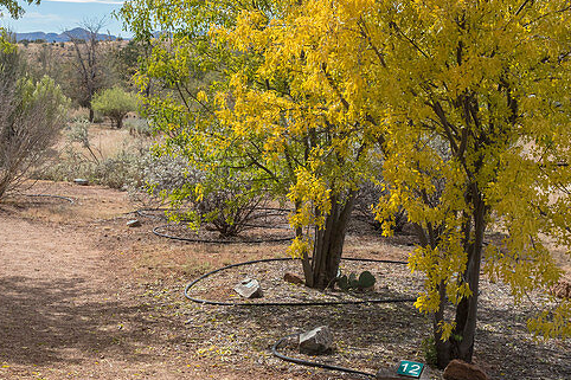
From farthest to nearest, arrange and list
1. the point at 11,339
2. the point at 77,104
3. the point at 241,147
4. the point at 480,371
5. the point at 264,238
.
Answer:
the point at 77,104, the point at 264,238, the point at 241,147, the point at 11,339, the point at 480,371

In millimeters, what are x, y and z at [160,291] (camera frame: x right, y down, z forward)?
(-1309, 1052, 8306)

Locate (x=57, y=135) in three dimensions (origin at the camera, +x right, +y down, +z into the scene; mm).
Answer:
(-4446, -1057, 15116)

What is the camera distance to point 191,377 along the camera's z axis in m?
5.86

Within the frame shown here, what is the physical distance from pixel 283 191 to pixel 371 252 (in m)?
2.72

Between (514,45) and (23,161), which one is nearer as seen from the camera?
(514,45)

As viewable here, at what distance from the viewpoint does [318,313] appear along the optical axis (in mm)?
7322

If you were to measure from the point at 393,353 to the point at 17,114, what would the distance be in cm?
1014

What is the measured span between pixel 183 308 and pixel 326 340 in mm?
1937

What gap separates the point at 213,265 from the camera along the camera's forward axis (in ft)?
30.9

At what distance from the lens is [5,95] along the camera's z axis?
44.1 ft

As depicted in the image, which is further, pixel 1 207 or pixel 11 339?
pixel 1 207

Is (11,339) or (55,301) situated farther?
(55,301)

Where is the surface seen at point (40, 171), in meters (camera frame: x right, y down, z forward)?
(-4.75, -0.36, 15.09)

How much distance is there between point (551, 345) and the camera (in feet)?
22.2

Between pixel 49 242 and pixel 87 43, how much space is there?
24.8 meters

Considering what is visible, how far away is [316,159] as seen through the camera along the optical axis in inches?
264

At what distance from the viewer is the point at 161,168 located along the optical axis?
12.3 m

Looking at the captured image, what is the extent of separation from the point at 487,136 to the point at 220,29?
273cm

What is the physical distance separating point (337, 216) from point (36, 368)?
11.0ft

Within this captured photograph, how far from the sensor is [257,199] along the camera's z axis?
38.5ft

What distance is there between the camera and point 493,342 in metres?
6.65

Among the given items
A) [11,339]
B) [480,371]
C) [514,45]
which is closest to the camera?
[514,45]
